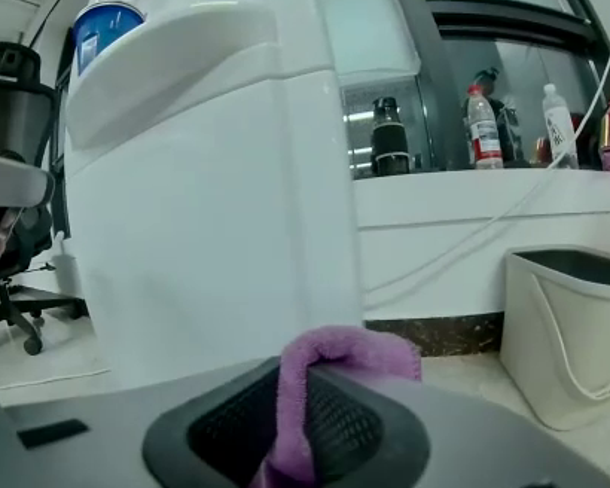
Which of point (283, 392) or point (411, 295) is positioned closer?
point (283, 392)

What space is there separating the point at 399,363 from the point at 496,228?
16.39 inches

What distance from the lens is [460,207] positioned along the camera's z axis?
371 mm

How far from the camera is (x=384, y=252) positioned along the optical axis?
42.1 cm

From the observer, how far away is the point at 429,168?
658 mm

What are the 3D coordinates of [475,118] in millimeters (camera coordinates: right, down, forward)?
(393, -289, 411)

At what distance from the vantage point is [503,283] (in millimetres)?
356

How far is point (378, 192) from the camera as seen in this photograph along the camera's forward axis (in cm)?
41.2

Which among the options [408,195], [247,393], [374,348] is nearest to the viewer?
[247,393]

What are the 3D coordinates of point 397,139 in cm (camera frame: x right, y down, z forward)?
(24.3, -27.3, 53.4)

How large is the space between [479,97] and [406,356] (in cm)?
61.8

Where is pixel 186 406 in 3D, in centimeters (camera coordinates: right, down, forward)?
(-3.6, 5.1, 5.5)

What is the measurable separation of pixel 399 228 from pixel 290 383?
1.240 ft

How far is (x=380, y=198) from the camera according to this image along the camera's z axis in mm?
412

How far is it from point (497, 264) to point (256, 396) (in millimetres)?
480

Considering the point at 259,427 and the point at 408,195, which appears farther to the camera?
the point at 408,195

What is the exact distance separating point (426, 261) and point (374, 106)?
438 mm

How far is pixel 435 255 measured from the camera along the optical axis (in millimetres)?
393

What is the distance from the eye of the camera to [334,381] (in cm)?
7.8

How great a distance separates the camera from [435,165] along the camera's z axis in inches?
25.01

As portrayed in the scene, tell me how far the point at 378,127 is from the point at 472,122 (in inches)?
9.14

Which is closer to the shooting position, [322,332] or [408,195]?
[322,332]

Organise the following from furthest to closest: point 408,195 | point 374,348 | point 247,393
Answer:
point 408,195 > point 374,348 > point 247,393
